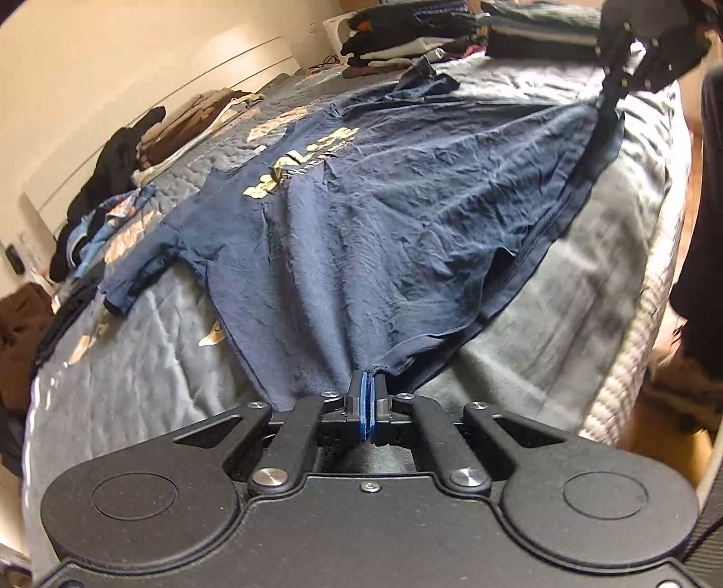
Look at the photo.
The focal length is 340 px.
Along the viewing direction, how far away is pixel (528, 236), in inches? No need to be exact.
Looks like 9 in.
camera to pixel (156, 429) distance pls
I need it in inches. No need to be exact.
The depth is 9 in.
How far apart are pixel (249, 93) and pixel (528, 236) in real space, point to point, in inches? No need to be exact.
I get 68 in.
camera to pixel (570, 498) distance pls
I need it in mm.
Pixel (570, 498) sits about 47 mm away.
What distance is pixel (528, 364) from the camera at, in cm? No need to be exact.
Depth: 17 cm.
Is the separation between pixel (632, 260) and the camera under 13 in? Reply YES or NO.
YES
